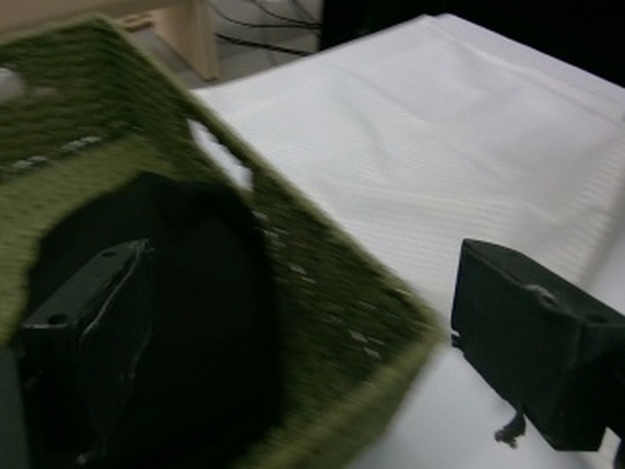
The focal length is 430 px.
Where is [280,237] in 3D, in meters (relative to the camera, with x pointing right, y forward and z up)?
(-0.022, 0.276, -0.002)

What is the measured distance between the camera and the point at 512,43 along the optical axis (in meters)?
0.615

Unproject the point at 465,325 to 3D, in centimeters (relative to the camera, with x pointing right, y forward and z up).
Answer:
(3.3, 9.6, -2.0)

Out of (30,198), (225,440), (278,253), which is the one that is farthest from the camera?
(30,198)

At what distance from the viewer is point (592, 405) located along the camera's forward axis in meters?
0.072

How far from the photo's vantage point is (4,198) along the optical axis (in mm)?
346

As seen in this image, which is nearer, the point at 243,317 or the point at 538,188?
the point at 243,317

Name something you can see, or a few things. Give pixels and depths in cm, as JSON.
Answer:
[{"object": "black garment", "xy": [190, 294], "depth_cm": 25.3}]

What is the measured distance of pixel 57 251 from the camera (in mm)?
298

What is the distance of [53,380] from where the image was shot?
62 mm

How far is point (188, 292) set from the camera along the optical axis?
253 mm

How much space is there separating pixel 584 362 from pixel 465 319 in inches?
1.09

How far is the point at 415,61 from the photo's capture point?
57.0 centimetres

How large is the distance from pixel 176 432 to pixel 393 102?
0.416 metres

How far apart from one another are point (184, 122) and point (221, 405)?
0.213 metres

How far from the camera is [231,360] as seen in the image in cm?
24.2

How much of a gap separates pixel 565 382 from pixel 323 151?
0.375 metres
